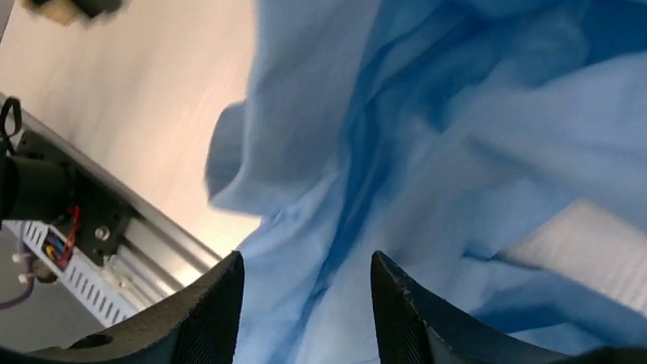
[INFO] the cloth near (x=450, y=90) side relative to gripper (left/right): right
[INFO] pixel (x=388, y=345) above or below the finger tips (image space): below
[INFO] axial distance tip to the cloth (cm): 12.5
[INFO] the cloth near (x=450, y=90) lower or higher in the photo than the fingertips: higher
